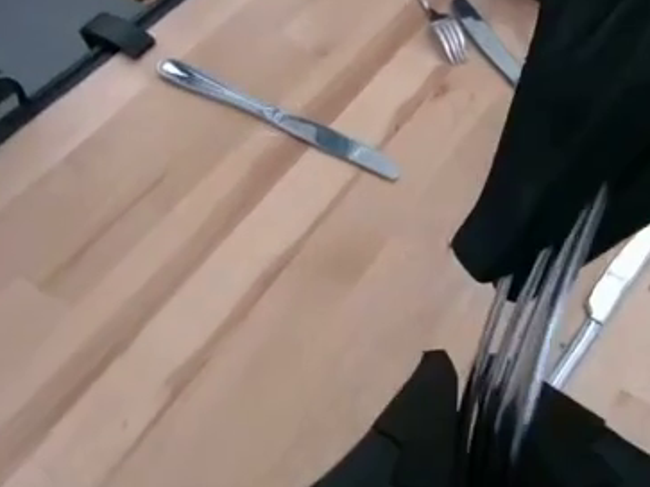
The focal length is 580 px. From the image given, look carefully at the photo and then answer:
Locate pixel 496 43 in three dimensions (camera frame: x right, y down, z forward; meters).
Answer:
(0.156, -0.180, 0.510)

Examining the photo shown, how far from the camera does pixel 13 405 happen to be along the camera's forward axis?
36.1 centimetres

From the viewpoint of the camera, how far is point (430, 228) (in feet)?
1.373

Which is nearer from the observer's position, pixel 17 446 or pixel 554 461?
pixel 554 461

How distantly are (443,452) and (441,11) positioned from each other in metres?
0.537

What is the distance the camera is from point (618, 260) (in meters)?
0.399

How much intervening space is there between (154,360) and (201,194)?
127mm

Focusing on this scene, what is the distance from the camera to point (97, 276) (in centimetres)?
40.4

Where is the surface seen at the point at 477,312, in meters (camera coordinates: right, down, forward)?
(0.105, 0.047, 0.384)

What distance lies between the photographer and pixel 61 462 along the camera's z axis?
1.128 ft

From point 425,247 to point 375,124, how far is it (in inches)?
4.66

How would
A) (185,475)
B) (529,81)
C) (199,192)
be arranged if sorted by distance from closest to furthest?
(529,81) < (185,475) < (199,192)

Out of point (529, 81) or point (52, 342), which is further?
point (52, 342)

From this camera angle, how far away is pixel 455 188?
43.6 cm

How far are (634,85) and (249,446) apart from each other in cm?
31.5

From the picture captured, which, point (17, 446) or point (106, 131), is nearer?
point (17, 446)

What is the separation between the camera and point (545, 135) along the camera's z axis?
9.0 centimetres

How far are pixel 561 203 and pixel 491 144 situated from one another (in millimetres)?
389

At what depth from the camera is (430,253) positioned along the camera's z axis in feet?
1.339

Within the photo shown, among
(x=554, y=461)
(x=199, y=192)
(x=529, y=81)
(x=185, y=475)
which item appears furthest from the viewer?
(x=199, y=192)

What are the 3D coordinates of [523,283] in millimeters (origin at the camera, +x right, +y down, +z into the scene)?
(34, 7, 94)

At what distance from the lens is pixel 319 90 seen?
487mm

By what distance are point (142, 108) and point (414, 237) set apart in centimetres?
23.7
